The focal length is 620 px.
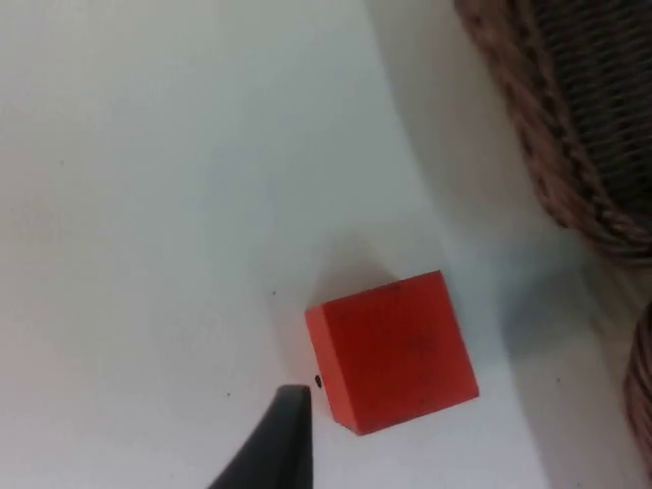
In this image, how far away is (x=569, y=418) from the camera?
0.288 meters

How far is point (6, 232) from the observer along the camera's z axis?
25.8 centimetres

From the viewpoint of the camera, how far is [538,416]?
0.938 feet

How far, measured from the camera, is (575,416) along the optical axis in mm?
289

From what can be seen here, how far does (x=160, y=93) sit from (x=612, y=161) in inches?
8.29

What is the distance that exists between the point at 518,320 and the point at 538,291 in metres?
0.018

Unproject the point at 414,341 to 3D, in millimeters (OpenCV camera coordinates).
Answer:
(31, 32, 231)

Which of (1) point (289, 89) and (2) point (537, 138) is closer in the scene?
(2) point (537, 138)

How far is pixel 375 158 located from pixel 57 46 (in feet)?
0.490

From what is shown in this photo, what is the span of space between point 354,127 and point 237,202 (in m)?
0.066

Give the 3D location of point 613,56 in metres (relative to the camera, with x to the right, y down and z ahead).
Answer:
(0.138, -0.097, 0.307)

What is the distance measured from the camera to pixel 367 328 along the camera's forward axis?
0.752ft

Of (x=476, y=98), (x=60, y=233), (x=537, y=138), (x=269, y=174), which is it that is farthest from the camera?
(x=476, y=98)

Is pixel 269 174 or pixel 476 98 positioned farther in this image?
pixel 476 98

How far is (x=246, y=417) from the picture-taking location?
26.3cm

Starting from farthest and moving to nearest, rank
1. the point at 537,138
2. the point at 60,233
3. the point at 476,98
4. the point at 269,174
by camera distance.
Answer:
the point at 476,98 → the point at 269,174 → the point at 60,233 → the point at 537,138

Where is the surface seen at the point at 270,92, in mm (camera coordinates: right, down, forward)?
(-28, -76, 291)

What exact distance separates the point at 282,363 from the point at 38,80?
0.161 meters

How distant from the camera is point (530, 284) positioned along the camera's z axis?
297mm

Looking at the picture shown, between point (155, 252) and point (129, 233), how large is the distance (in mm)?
13

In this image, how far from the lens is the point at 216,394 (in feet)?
0.859

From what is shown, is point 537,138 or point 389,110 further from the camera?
point 389,110

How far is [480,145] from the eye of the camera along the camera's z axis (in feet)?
1.003
